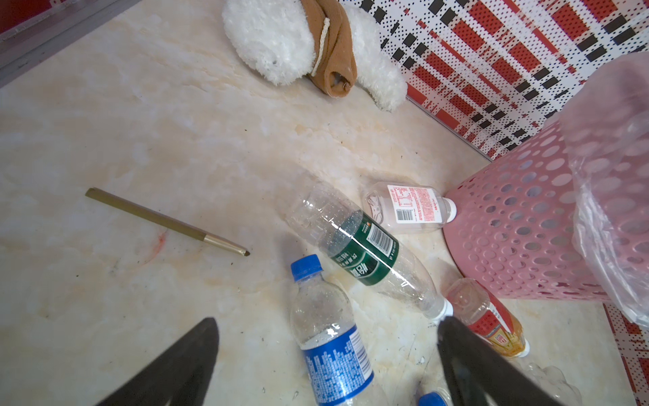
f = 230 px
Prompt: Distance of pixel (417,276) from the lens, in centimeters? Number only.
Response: 25.7

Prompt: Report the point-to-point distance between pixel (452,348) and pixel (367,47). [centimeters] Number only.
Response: 37.1

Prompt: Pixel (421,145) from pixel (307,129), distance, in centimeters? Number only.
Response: 25.1

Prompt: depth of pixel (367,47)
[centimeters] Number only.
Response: 34.2

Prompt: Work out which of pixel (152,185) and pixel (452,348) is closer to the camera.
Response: pixel (452,348)

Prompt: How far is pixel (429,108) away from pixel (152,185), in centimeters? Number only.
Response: 58.6

